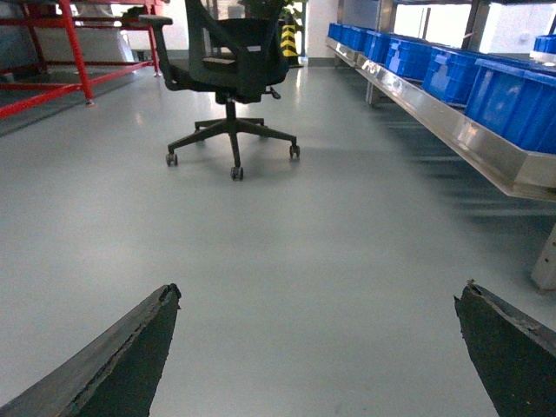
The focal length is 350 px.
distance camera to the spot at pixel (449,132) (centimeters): 107.6
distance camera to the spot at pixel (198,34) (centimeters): 131.3
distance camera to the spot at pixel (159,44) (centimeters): 144.0
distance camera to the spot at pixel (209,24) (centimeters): 127.9
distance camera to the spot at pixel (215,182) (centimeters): 148.5
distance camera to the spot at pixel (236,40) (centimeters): 136.6
